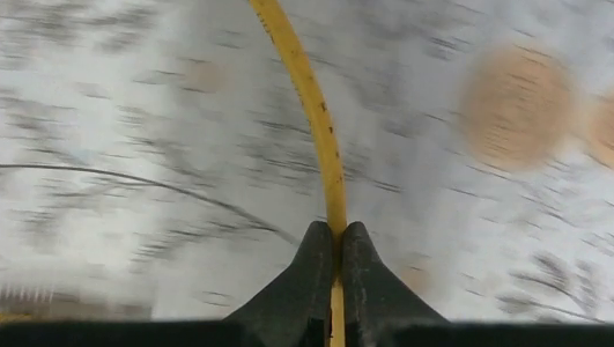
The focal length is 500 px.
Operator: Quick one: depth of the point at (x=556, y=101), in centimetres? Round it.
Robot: Looks like 15 centimetres.
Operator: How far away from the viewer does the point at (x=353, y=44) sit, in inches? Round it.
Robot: I'd say 6 inches.
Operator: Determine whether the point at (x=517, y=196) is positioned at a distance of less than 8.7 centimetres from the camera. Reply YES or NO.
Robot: NO
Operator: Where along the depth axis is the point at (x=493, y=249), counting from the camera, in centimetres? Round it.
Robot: Roughly 17 centimetres.
